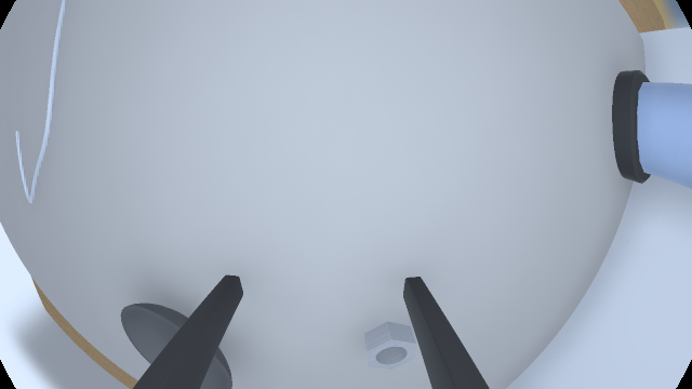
Q1. How far off is the spot at pixel (557, 58) from whoever took this picture?
A1. 7.8 cm.

Q2. Quick one: depth of the bowl near (159, 333)?
A2. 11.3 cm.

Q3. Let me check the distance from the bowl near (159, 333) to the spot at pixel (342, 29).
A3. 21.3 cm.

Q4. How far does the spot at pixel (551, 330) lie from the point of view of this shot?
A4. 13.2 cm.

Q5. Depth estimate for the spot at pixel (457, 262), please.
A5. 10.5 cm.

Q6. what depth is the spot at pixel (305, 43) at
A6. 7.9 cm.

Q7. Could you estimate how far the spot at pixel (330, 299) is from the camera?
A7. 10.8 cm.

